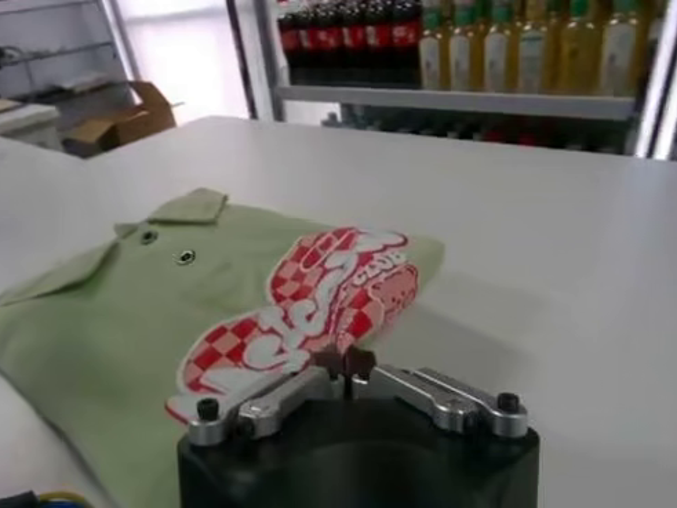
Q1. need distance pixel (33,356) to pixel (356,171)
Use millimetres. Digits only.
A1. 352

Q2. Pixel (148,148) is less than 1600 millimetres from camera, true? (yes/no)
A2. Yes.

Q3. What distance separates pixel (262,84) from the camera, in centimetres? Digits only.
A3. 224.7

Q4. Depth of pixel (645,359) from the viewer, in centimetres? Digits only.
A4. 24.6

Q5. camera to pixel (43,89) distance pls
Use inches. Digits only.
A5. 110.3

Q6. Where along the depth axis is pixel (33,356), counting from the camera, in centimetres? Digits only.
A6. 28.9

